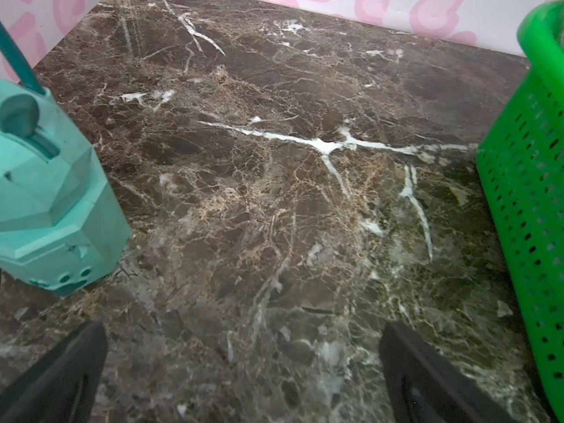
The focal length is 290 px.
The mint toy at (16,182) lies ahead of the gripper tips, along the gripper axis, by 2.3 centimeters.
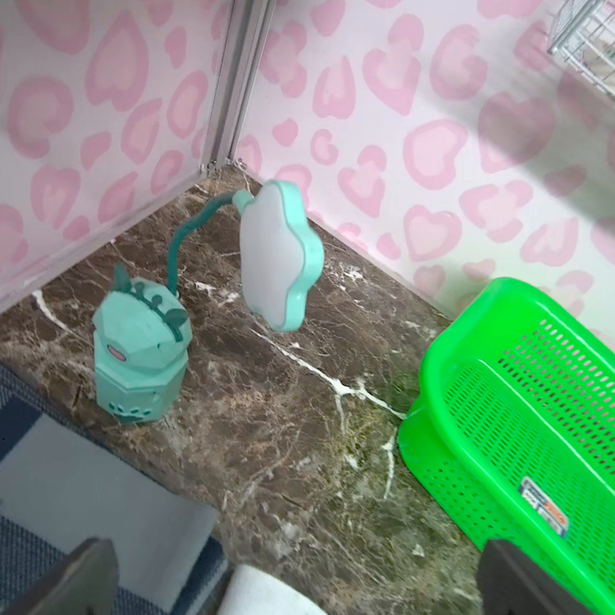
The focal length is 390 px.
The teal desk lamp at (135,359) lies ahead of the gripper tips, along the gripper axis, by 14.0 centimeters.
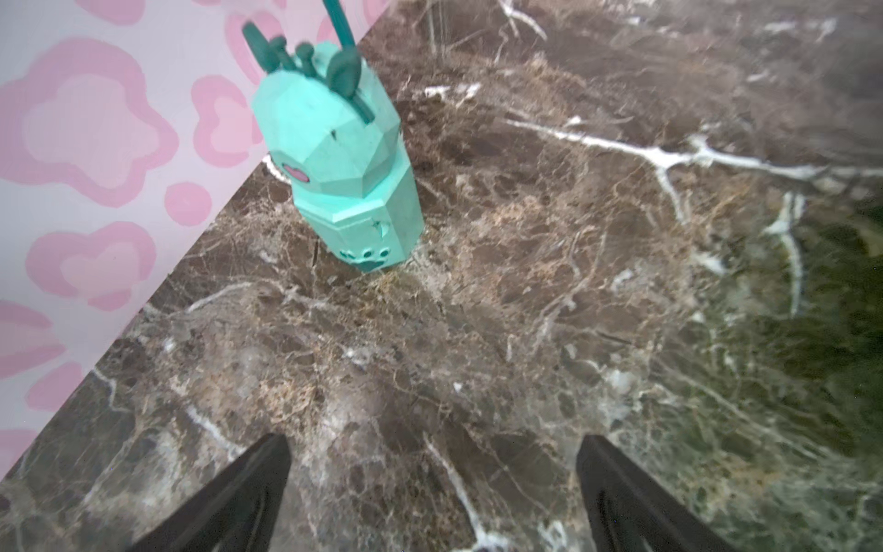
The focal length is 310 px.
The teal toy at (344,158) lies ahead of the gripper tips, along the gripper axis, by 6.0 centimeters.
